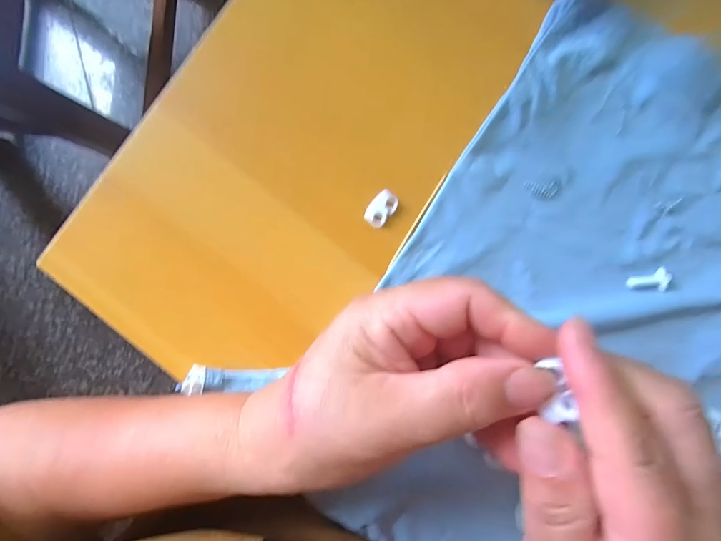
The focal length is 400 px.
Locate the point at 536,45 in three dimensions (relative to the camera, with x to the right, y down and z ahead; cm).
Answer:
(9.4, -12.0, 21.3)

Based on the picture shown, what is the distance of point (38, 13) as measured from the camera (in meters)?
0.806

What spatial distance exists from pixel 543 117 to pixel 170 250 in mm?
222

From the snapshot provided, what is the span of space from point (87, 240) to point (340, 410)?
0.623ft

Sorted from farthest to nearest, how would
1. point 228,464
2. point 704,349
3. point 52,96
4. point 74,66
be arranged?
point 74,66
point 52,96
point 704,349
point 228,464

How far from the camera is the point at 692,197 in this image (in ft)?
0.701

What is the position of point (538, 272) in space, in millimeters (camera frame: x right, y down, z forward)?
(98, 1, 219)

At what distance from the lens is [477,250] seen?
218 millimetres

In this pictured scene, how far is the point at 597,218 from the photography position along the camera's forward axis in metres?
0.216

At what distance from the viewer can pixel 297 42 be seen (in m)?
0.248

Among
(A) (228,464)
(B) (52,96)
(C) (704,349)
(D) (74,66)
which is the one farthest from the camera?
(D) (74,66)

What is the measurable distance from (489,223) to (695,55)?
0.135m

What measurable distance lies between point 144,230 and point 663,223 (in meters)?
0.291

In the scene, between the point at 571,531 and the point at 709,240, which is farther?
the point at 709,240

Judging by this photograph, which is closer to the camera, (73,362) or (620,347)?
(620,347)

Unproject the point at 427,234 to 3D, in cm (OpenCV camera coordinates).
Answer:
(3.7, -2.0, 21.9)

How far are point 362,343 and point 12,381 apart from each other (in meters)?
0.995

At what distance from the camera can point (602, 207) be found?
217 mm

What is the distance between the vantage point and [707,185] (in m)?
0.214

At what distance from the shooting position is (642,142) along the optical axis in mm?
213

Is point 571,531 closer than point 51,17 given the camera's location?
Yes

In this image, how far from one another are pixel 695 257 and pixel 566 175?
0.083m

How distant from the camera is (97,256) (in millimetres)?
232
